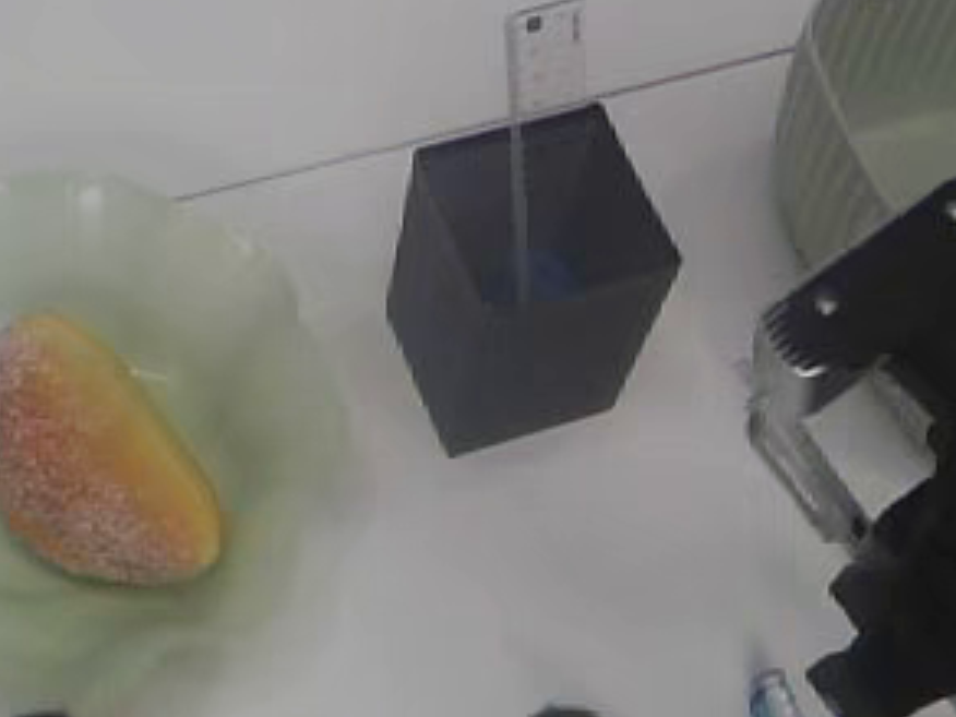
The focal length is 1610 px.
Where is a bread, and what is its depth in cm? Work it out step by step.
Location: (93, 482)
Edges: (4, 522), (158, 411)
Apparent size = √((158 − 4)² + (522 − 411)²) = 190 px
Actual size ≈ 6.8 cm
Distance = focal length × actual size / apparent size = 1610 × 6.8 / 190 = 57.6 cm
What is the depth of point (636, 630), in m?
0.595
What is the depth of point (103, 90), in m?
0.705
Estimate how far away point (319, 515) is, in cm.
61.4
